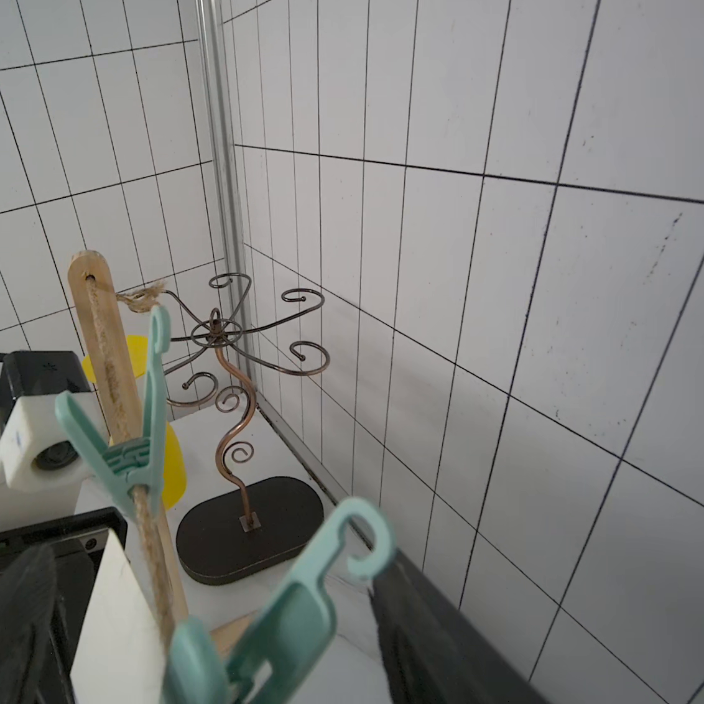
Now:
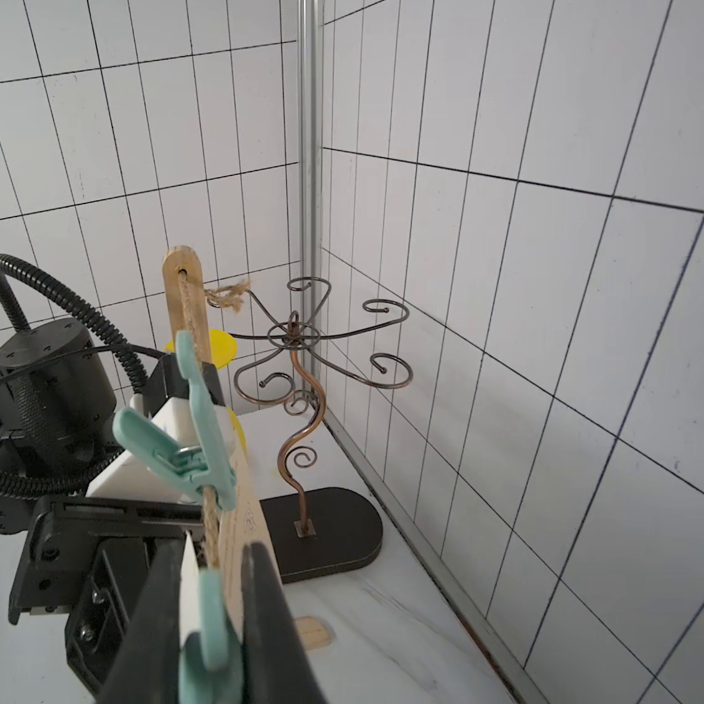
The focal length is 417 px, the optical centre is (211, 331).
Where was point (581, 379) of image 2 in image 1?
[475, 346]
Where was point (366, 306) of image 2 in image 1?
[285, 296]
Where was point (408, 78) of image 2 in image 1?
[303, 73]
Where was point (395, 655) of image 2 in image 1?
[343, 631]
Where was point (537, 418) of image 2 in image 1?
[443, 386]
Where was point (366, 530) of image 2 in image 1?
[308, 513]
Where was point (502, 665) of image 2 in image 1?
hidden
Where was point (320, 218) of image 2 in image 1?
[239, 215]
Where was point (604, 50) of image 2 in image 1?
[463, 40]
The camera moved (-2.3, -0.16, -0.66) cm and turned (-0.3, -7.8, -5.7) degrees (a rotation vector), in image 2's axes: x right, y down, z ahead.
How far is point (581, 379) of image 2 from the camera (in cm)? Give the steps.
Match in image 1: (475, 346)
Lens distortion: small
Without the rotation = (475, 346) rotated by (0.3, 7.8, 5.7) degrees = (559, 377)
Shift in x = 559 − 581 = -22 px
Pixels from centre = 559 − 211 = 348 px
Depth = (focal length × move right − pixels from centre × move ahead) ÷ shift = (417 × (-2.3) − 348 × (-0.66)) ÷ (-22) = (-959.1 − (-229.68)) ÷ (-22) = -729.42 ÷ (-22) = 33.2 cm
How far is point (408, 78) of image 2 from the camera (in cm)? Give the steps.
Match in image 1: (303, 73)
Lens distortion: small, but non-square pixels can throw off triangulation
Depth ≈ 46.8 cm
